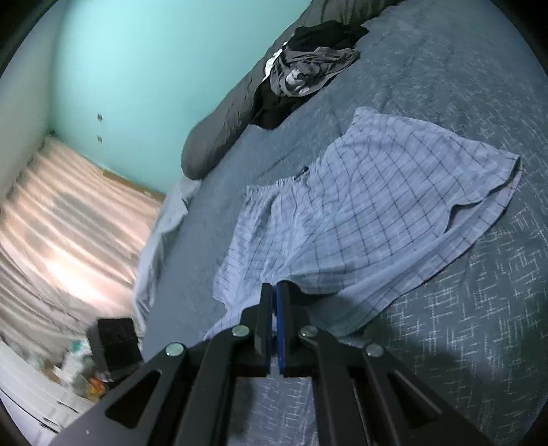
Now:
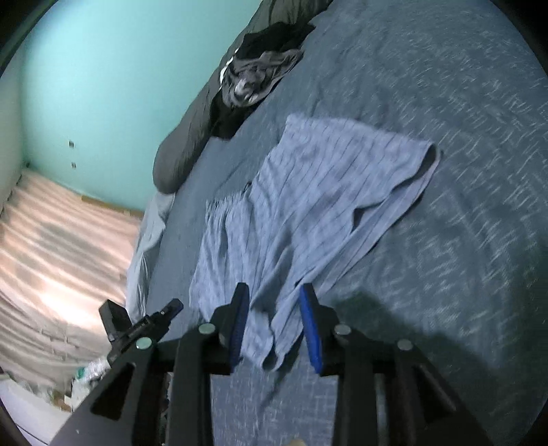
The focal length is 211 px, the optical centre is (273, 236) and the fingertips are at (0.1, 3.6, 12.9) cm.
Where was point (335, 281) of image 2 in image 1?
[427, 278]
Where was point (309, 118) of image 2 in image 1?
[382, 114]
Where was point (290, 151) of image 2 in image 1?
[362, 142]
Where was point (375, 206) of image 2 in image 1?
[471, 206]
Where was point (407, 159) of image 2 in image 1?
[496, 168]
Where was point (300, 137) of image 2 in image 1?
[373, 130]
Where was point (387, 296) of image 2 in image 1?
[481, 301]
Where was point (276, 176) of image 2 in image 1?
[344, 165]
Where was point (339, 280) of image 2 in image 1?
[431, 278]
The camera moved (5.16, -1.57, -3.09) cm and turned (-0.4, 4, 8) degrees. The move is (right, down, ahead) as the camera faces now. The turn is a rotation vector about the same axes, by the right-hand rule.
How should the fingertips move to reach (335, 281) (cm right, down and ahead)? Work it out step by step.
Match in image 1: (427, 278)
Lens distortion: too large to triangulate
Depth by eye ≈ 14.7 cm
Right of the camera ≈ 4.5 cm
Down from the camera ≈ 3.3 cm
Offset = (right, down, depth) − fingertips = (4.5, 3.3, 14.7) − (0.1, 3.6, 12.9) = (4.4, -0.3, 1.8) cm
Would closing now pinch that exact spot? no
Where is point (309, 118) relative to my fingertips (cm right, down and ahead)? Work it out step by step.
Match in image 1: (382, 114)
Lens distortion: too large to triangulate
Depth by eye ≈ 23.8 cm
Right of the camera ≈ 4.5 cm
Down from the camera ≈ -15.1 cm
Offset = (right, down, depth) − fingertips = (4.5, -15.1, 23.8) − (0.1, 3.6, 12.9) = (4.4, -18.7, 10.9) cm
Would closing now pinch that exact spot? no
